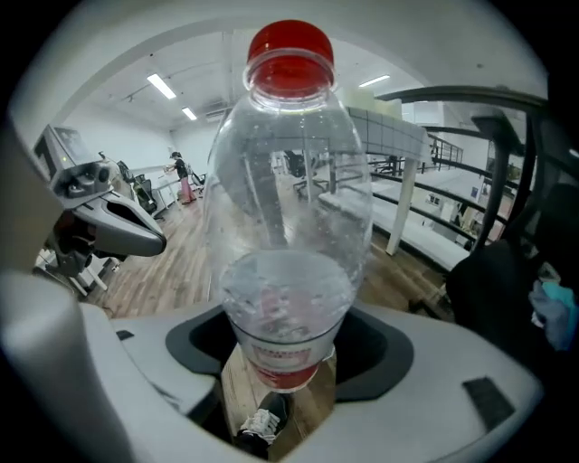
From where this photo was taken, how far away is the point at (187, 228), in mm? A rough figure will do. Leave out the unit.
1701
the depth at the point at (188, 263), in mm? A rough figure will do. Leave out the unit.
1003
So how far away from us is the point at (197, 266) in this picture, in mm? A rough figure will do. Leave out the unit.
960
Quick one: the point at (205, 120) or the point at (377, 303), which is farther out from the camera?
point at (205, 120)
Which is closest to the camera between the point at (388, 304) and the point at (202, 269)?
point at (388, 304)
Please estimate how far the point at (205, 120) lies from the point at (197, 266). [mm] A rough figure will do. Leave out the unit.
5950
